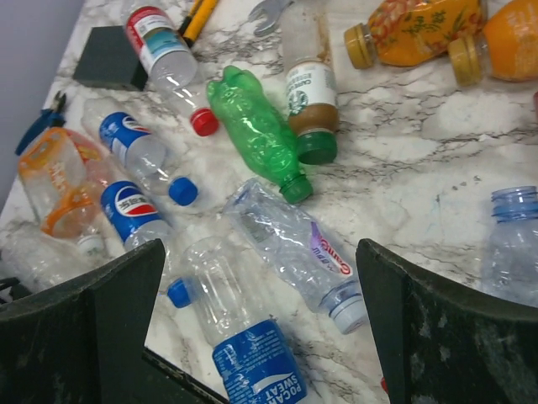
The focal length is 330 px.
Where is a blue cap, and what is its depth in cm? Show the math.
Pixel: (181, 189)
Opposite edges: (172, 181), (193, 201)
Apparent size = sqrt((193 - 172)^2 + (201 - 181)^2) = 29 px
True size ≈ 3.3 cm
Distance from the camera = focal length * true size / apparent size = 330 * 3.3 / 29 = 37.6 cm
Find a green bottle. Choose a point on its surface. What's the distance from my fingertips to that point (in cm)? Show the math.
Where the fingertips would meet: at (258, 247), depth ≈ 14.9 cm
Green bottle: at (262, 136), depth ≈ 32.8 cm
Ahead = object depth - fingertip depth = 32.8 - 14.9 = 17.9 cm
Right of the fingertips ≈ -0.3 cm
Down from the fingertips ≈ -8.7 cm
Total distance = sqrt(ahead^2 + right^2 + down^2) = sqrt(17.9^2 + (-0.3)^2 + (-8.7)^2) = 19.9 cm
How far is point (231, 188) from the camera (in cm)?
39.2
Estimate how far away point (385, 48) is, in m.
0.308
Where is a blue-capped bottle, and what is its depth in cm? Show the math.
Pixel: (143, 153)
Opposite edges: (124, 167), (154, 135)
Apparent size = sqrt((154 - 124)^2 + (167 - 135)^2) = 44 px
True size ≈ 5.4 cm
Distance from the camera = focal length * true size / apparent size = 330 * 5.4 / 44 = 40.5 cm
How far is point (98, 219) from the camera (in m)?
0.484
